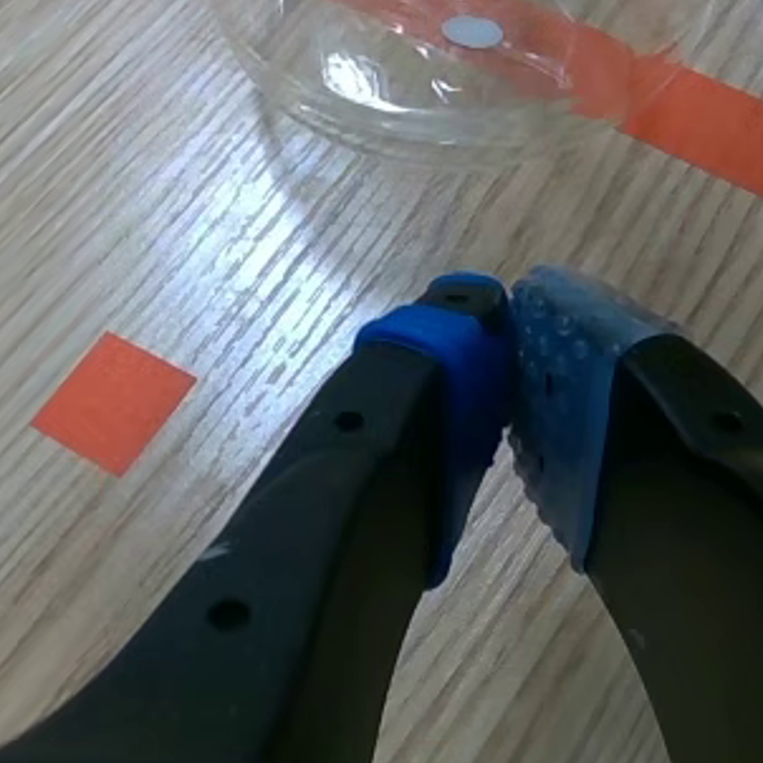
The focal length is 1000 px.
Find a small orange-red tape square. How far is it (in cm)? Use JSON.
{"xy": [122, 392], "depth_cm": 16.5}
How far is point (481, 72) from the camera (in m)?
0.192
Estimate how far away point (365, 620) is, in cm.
8.0
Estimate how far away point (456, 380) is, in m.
0.107
